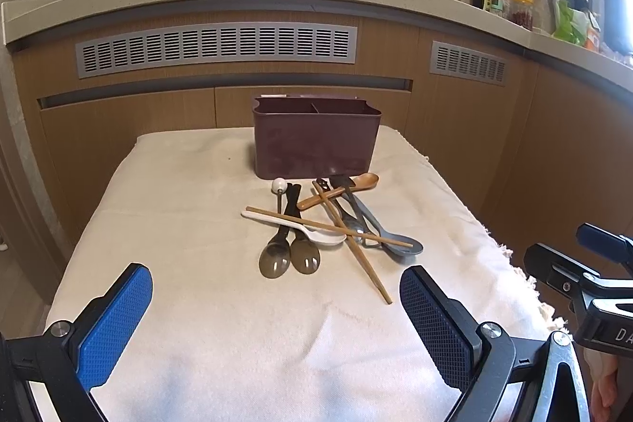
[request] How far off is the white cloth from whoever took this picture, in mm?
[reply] 193
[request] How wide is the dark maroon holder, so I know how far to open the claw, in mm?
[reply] 178
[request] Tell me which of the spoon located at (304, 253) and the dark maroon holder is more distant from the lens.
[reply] dark maroon holder
